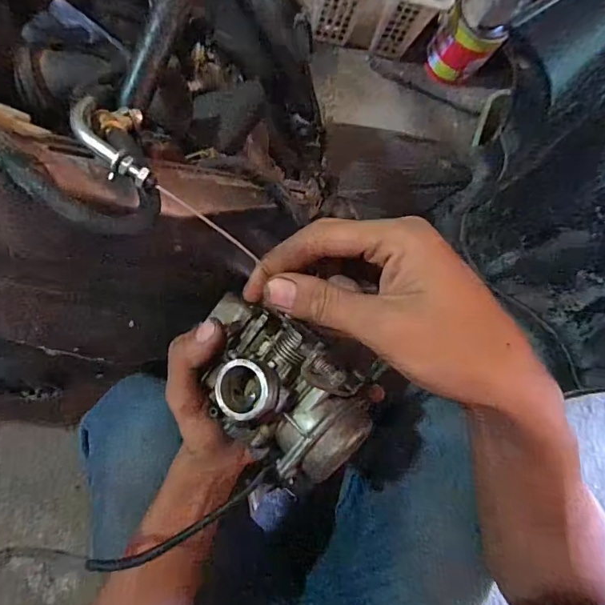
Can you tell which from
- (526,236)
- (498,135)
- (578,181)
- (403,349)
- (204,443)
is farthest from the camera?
(498,135)

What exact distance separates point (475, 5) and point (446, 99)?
0.16m

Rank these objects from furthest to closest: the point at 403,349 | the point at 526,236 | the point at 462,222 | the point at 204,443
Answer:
the point at 462,222 → the point at 526,236 → the point at 204,443 → the point at 403,349

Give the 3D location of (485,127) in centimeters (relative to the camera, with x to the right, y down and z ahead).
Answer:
(30.2, -29.3, 78.3)

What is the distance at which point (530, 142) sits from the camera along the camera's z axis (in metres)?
0.58

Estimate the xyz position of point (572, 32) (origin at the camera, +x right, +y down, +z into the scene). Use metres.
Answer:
(0.305, -0.308, 0.542)

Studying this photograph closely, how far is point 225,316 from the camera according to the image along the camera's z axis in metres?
0.28

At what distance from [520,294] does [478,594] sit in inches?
12.61

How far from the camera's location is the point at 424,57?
896 mm

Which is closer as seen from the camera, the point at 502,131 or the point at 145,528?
the point at 145,528

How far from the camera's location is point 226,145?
345 millimetres

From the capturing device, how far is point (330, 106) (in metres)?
0.86

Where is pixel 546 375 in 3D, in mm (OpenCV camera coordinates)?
(123, 37, 241)

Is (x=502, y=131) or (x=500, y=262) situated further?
(x=502, y=131)

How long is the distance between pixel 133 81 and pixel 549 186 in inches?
17.27

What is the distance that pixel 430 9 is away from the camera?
0.77 meters

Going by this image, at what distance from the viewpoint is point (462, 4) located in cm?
80.7

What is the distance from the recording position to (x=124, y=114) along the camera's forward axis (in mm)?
234

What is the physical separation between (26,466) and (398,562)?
0.60 m

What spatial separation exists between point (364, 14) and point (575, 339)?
655 millimetres

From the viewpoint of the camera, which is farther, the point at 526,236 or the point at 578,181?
the point at 526,236

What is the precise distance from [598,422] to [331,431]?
2.716 feet

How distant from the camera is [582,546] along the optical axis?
30.8 centimetres
